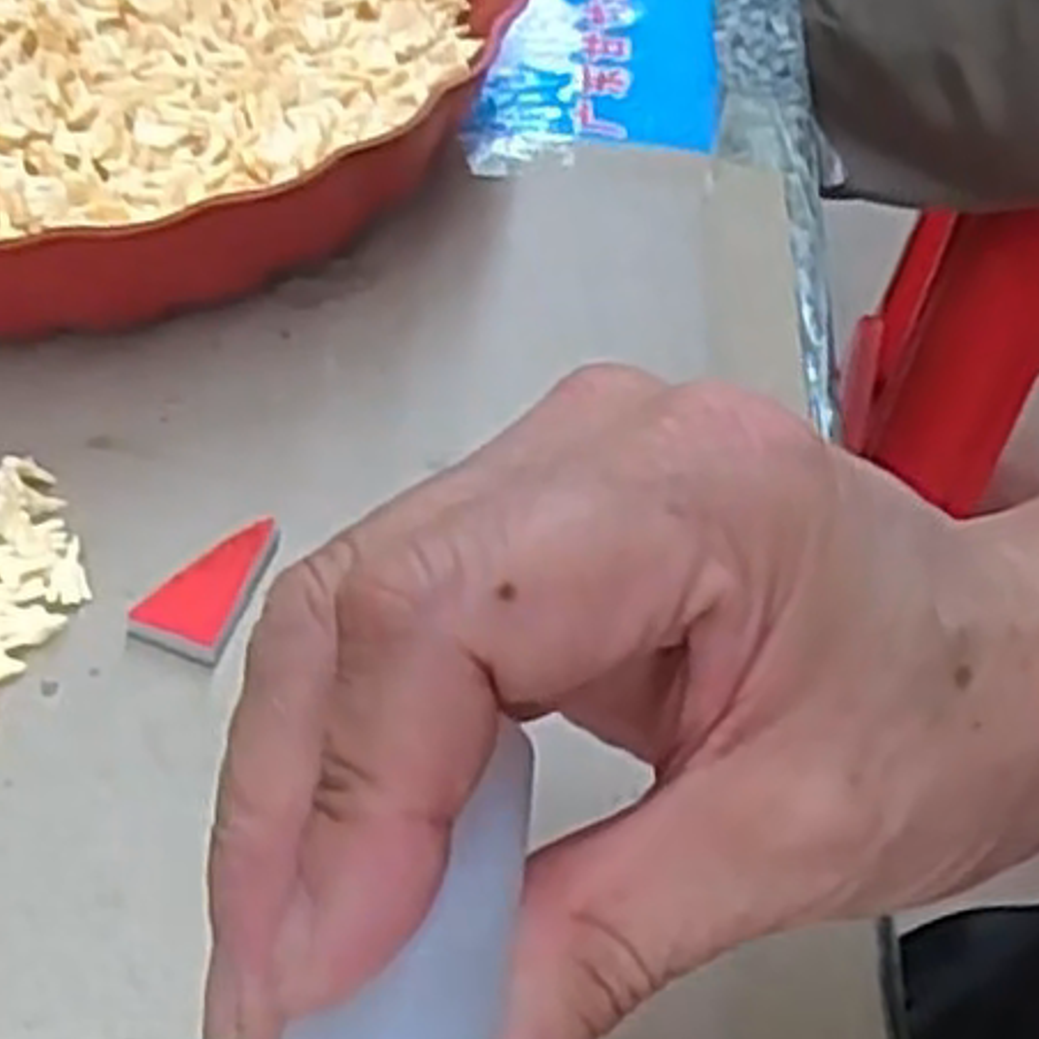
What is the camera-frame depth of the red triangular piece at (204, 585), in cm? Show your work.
Opposite edges: (274, 518), (193, 662)
Real size parallel to the image plane ≈ 3.3 cm
Apparent size = sqrt((274 - 193)^2 + (662 - 518)^2) = 165 px
Focal length ≈ 1560 px
Depth = focal length * real size / apparent size = 1560 * 3.3 / 165 = 31.2 cm
